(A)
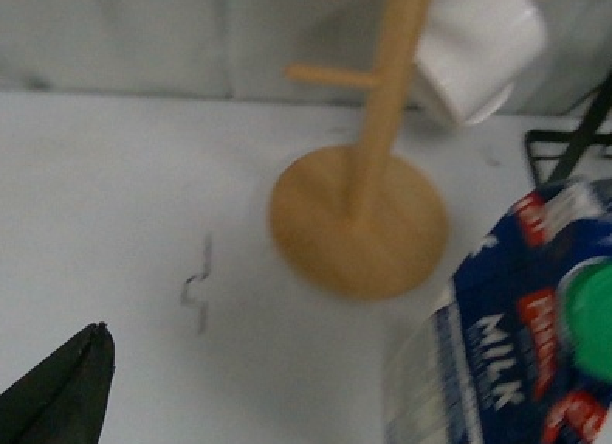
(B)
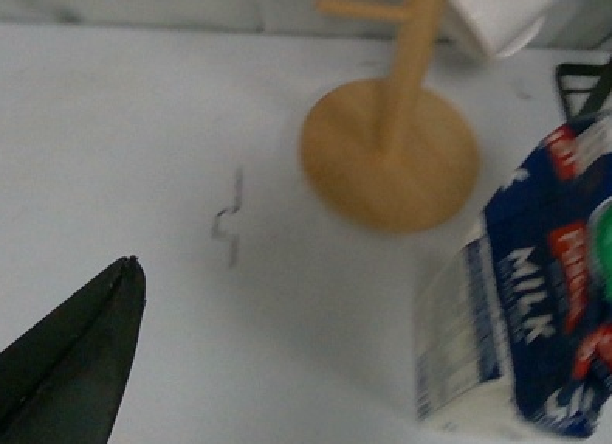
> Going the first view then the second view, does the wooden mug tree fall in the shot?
No
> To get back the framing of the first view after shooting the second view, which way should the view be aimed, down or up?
Up
